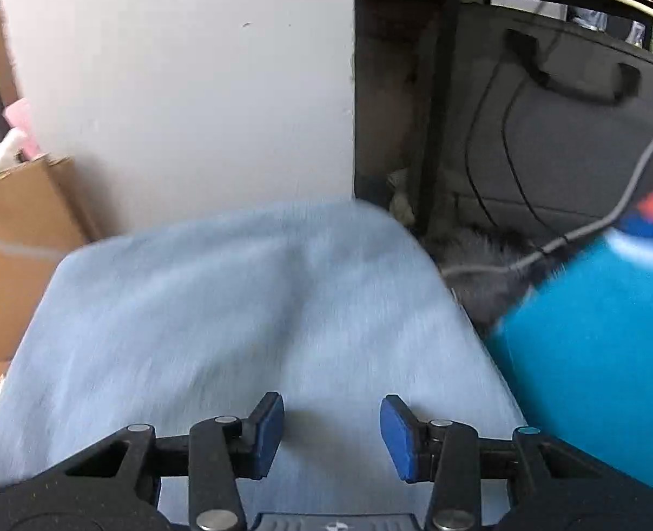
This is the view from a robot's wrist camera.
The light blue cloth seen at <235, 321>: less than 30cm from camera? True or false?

True.

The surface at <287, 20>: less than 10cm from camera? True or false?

False.

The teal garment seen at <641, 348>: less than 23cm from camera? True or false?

True.

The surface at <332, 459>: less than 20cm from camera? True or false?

True.

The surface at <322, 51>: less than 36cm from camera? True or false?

True.

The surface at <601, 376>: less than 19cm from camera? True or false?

True.

